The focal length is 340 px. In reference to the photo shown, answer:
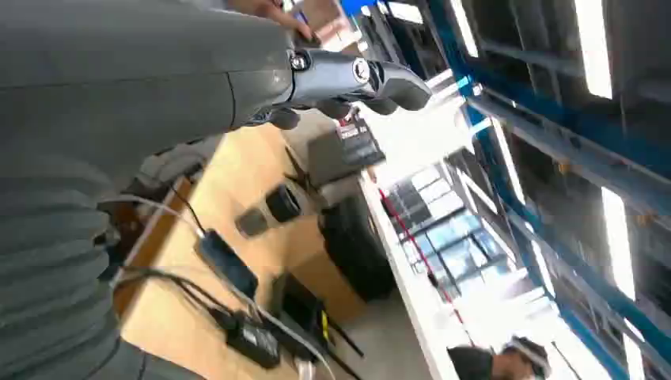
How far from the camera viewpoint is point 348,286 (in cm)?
82.7

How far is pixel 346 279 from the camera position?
2.693ft

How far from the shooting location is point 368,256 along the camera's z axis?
79.3cm
